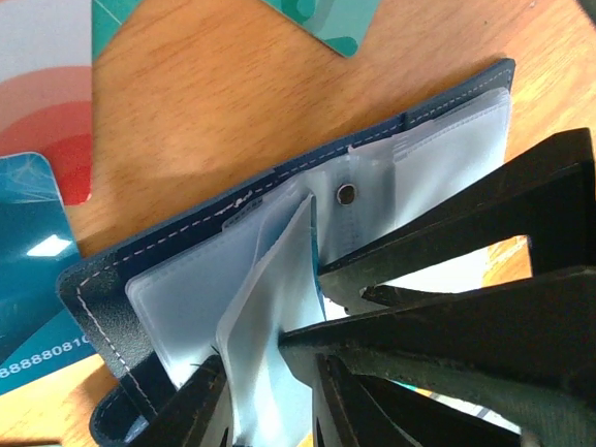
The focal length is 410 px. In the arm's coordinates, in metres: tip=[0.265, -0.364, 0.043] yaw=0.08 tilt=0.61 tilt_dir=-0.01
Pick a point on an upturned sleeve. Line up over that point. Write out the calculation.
Upturned sleeve: pixel (270, 298)
Going straight down, the gripper lands at: (247, 345)
Error right in the image ~ 0.010 m
Error up in the image ~ 0.007 m
Image right, in the arm's axes = (cos(yaw), sin(yaw)) = (cos(0.08), sin(0.08)) = (0.997, 0.080)
Image up, in the arm's axes = (-sin(yaw), cos(yaw)) = (-0.080, 0.997)
Move = error right * image right + error up * image up = 0.010 * (0.997, 0.080) + 0.007 * (-0.080, 0.997) = (0.009, 0.008) m
Goal = tip + move = (0.265, -0.364) + (0.009, 0.008) = (0.274, -0.356) m
Distance to move = sqrt(0.009**2 + 0.008**2) = 0.012 m
Lined up already (within 0.02 m)? 0.012 < 0.02, so yes
